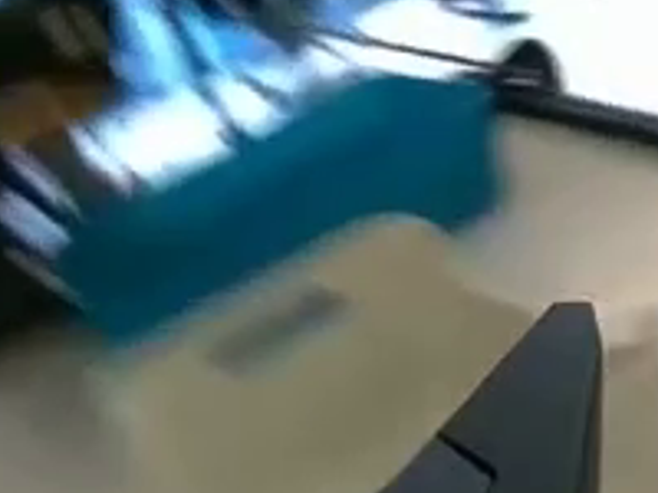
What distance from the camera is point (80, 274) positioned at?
2.325 feet

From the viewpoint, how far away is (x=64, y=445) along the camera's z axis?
0.578m

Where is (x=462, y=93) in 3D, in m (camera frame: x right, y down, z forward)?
(0.081, -0.092, 0.642)

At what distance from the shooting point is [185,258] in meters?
0.551

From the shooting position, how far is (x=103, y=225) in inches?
27.80

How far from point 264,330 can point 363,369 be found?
0.045 metres

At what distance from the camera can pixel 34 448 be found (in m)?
0.588

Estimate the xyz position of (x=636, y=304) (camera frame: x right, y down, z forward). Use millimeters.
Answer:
(133, 25, 455)

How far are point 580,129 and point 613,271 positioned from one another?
0.207 metres

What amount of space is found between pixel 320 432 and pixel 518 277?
5.41 inches

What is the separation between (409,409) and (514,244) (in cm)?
14.3

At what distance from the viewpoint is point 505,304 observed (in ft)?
1.279

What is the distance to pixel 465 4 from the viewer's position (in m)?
4.179

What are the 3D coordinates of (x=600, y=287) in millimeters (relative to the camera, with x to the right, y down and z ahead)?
(125, 19, 486)

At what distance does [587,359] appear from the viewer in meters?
0.089

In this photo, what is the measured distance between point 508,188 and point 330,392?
22.0cm

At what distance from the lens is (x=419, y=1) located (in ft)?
13.711
